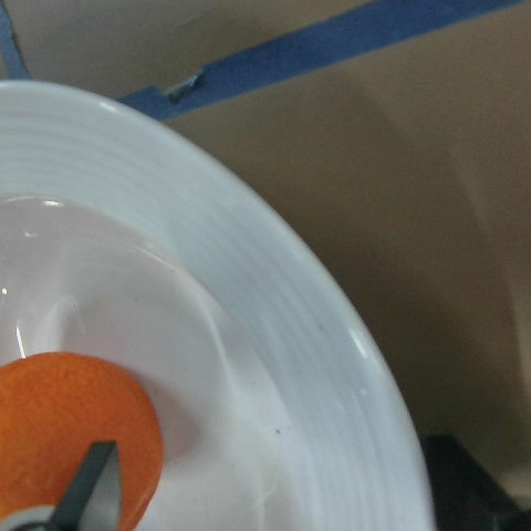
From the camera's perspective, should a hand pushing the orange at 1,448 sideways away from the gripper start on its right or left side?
right
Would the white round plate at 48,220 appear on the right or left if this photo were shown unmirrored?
left
